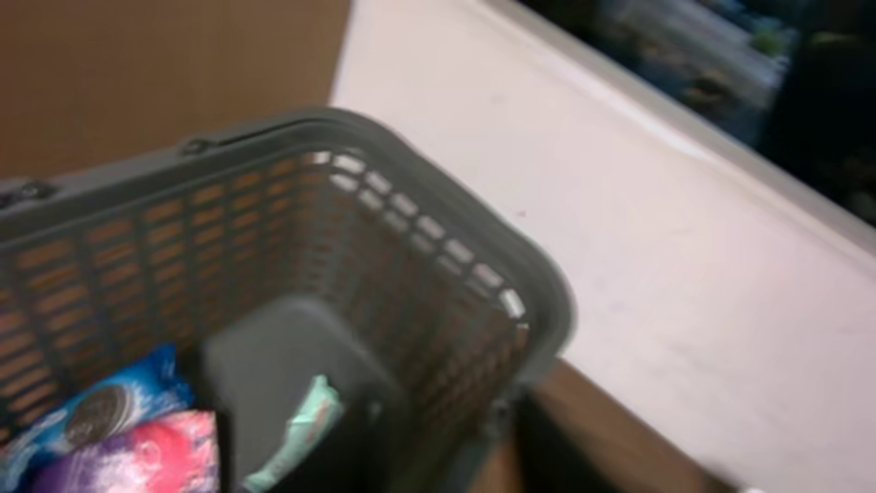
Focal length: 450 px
**How far must the fingertips go to be at the grey basket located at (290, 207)?**
40.0 cm.

